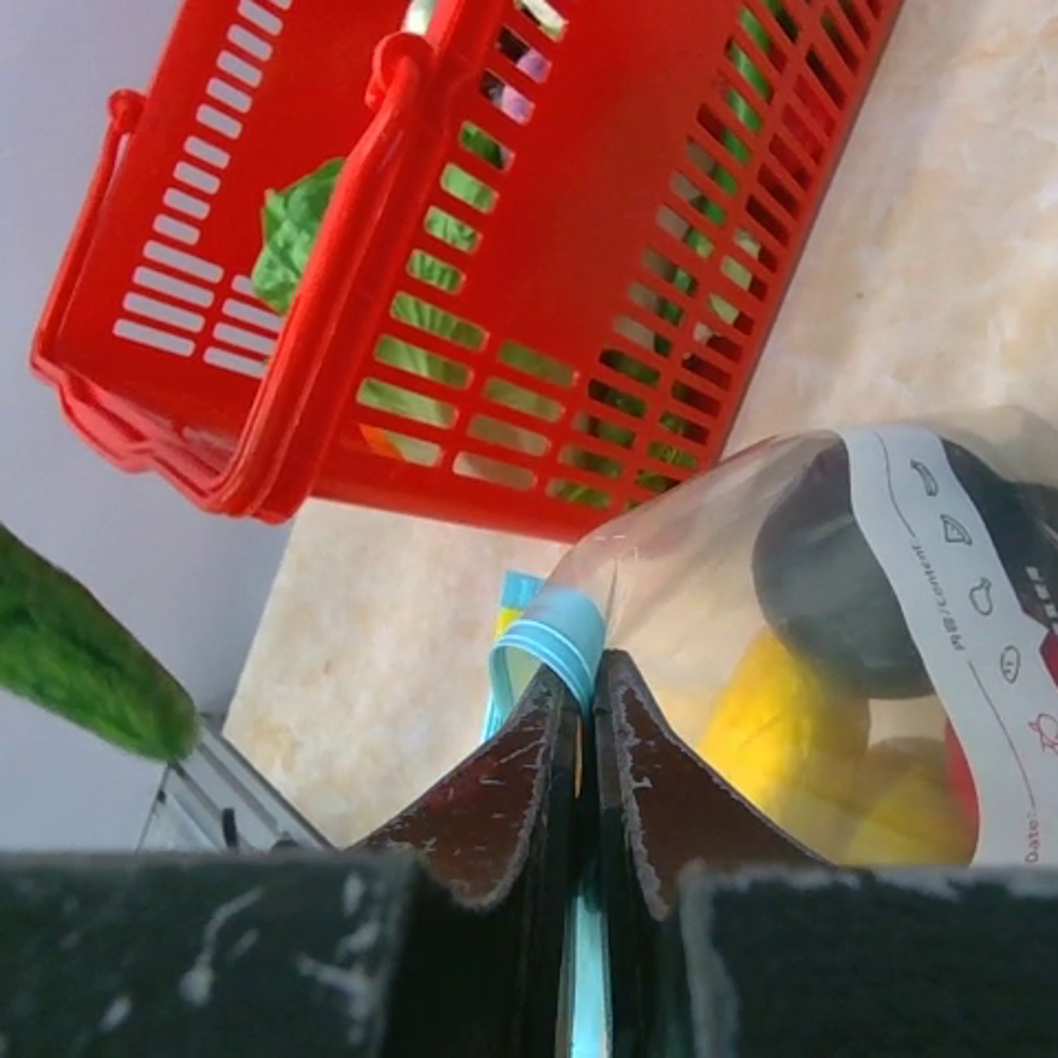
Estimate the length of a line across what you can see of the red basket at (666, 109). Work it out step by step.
Real size ≈ 39.2 cm
Edge pixels: (60, 270), (792, 270)
Apparent size = 792 − 60 = 732 px
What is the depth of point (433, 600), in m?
0.619
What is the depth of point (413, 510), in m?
0.365
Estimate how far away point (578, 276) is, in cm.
37.3
